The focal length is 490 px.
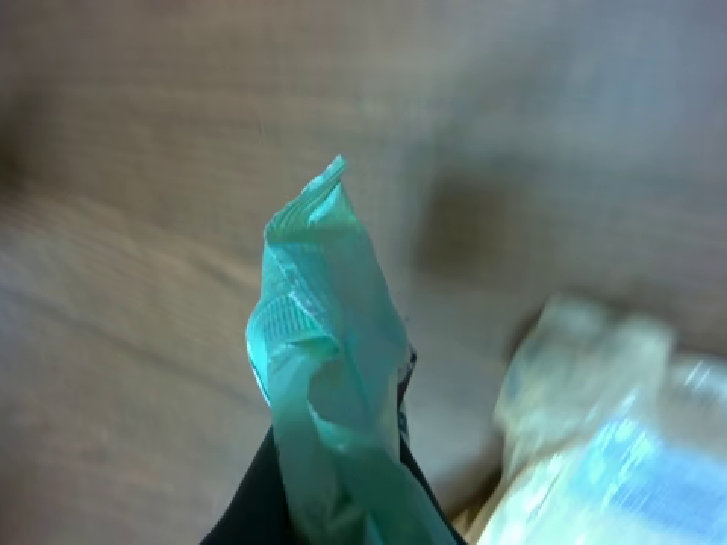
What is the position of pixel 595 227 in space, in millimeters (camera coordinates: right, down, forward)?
(95, -18, 203)

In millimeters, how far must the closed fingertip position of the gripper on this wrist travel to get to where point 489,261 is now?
142

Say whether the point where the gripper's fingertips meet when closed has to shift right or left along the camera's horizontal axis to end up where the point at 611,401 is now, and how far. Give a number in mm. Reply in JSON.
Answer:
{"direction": "right", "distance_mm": 94}

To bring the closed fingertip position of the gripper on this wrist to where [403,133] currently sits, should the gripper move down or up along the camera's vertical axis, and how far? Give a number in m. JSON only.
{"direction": "up", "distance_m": 0.095}

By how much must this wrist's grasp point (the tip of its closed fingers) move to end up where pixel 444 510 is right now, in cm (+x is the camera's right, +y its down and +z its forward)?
(4.5, 9.0, 16.2)

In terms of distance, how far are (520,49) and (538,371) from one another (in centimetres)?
12.9

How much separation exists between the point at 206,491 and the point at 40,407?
0.437 feet

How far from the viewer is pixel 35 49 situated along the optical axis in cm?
25.7

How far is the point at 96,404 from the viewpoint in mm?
312

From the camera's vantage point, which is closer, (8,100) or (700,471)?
(700,471)

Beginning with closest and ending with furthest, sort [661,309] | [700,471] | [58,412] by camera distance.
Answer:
[700,471]
[661,309]
[58,412]

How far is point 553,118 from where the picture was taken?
0.647 ft

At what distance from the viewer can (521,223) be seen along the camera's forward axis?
8.29 inches

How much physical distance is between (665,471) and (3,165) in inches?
14.36

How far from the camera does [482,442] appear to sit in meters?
0.241

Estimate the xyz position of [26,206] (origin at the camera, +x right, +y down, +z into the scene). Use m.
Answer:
(-0.201, -0.039, 0.286)

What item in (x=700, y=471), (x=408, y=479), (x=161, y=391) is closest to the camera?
(x=408, y=479)

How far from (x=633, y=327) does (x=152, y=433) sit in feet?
0.901

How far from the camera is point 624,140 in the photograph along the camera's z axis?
7.56 inches

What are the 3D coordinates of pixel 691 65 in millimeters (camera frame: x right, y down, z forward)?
(120, -76, 180)

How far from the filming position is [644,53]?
0.183 metres

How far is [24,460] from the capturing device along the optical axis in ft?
1.139

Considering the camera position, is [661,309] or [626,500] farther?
[661,309]

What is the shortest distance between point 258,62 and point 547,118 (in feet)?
0.428

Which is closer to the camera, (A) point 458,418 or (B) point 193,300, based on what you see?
(A) point 458,418

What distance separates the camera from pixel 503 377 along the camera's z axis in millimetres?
230

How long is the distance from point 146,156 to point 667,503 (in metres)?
0.278
